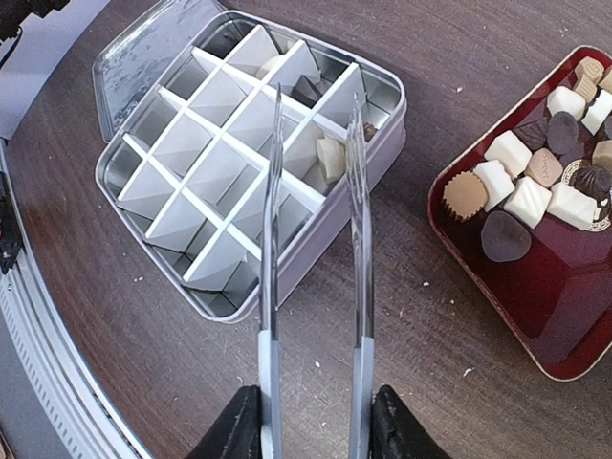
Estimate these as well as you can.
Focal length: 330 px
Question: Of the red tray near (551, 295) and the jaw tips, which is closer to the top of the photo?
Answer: the red tray near (551, 295)

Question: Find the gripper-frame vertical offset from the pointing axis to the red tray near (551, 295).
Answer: down by 2.7 centimeters

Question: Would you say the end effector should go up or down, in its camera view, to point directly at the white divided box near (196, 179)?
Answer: up

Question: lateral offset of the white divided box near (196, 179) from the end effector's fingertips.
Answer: left by 7.9 centimeters

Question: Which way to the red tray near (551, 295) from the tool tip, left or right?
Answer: right

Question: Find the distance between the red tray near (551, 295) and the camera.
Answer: approximately 17.5 centimeters

